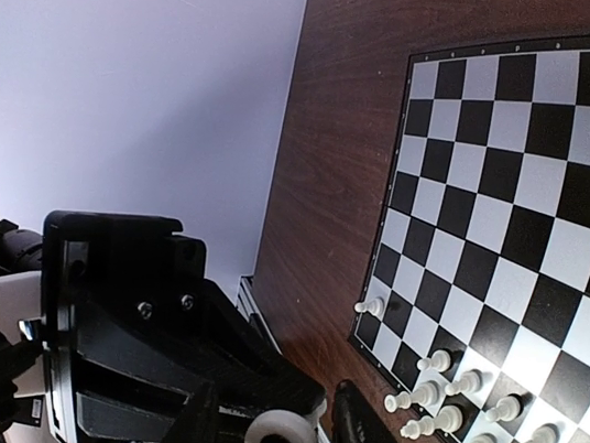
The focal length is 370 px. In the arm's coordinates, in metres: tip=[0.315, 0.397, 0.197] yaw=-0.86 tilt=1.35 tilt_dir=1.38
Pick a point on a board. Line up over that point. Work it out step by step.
Board: at (493, 268)
Where the gripper would land: (277, 398)
Offset right in the picture ≈ -0.043 m (as if seen from straight overhead; perspective puts the point's pixel right of the landing spot)
Offset up in the picture ≈ 0.057 m
Picture right, in the arm's axes = (cos(yaw), sin(yaw)) = (cos(-0.86), sin(-0.86)) = (0.652, -0.758)
Picture up, in the arm's axes = (-sin(yaw), cos(yaw)) = (0.758, 0.652)
Move = offset right × picture right + offset up × picture up = -0.043 × (0.652, -0.758) + 0.057 × (0.758, 0.652) = (0.015, 0.070) m
New position = tip + move = (0.315, 0.397) + (0.015, 0.070) = (0.330, 0.467) m
Length of the move = √(0.015² + 0.070²) = 0.072 m
Already lined up (within 0.02 m)? 0.072 ≥ 0.02, so no
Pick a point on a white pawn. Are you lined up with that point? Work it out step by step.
White pawn: at (425, 395)
Where the gripper would land: (277, 398)
Offset right in the picture ≈ -0.112 m (as if seen from straight overhead; perspective puts the point's pixel right of the landing spot)
Offset up in the picture ≈ -0.018 m
Picture right, in the arm's axes = (cos(yaw), sin(yaw)) = (cos(-0.86), sin(-0.86)) = (0.652, -0.758)
Picture up, in the arm's axes = (-sin(yaw), cos(yaw)) = (0.758, 0.652)
Move = offset right × picture right + offset up × picture up = -0.112 × (0.652, -0.758) + (-0.018) × (0.758, 0.652) = (-0.087, 0.073) m
New position = tip + move = (0.315, 0.397) + (-0.087, 0.073) = (0.228, 0.470) m
Length of the move = √((-0.087)² + 0.073²) = 0.114 m
Lined up (within 0.02 m)? 0.114 ≥ 0.02, so no
